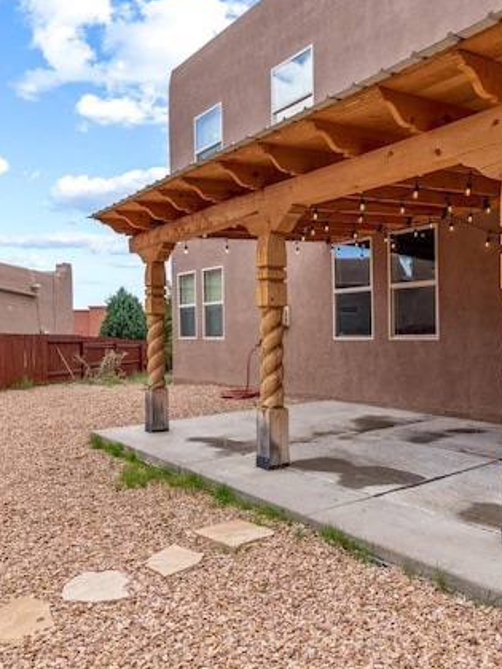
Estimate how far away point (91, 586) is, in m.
3.022
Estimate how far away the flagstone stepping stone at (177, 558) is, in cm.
333.2
